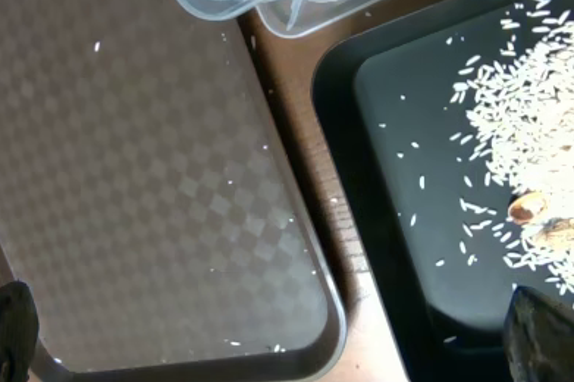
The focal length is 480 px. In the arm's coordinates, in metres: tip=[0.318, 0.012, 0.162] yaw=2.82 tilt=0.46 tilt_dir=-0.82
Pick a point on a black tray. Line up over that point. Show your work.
Black tray: pixel (388, 72)
Spot straight below the gripper: (396, 159)
Gap right in the picture: about -0.006 m
Gap up in the picture: about 0.044 m
Picture right, in the arm's axes = (cos(yaw), sin(yaw)) = (cos(2.82), sin(2.82)) = (-0.949, 0.316)
Picture up, in the arm's axes = (-sin(yaw), cos(yaw)) = (-0.316, -0.949)
Move = gap right * picture right + gap up * picture up = -0.006 * (-0.949, 0.316) + 0.044 * (-0.316, -0.949) = (-0.008, -0.044) m
Target = tip + move = (0.318, 0.012) + (-0.008, -0.044) = (0.310, -0.032) m
Length of the move = sqrt((-0.008)^2 + (-0.044)^2) = 0.045 m
Already lined up (within 0.02 m)? 0.045 >= 0.02, so no
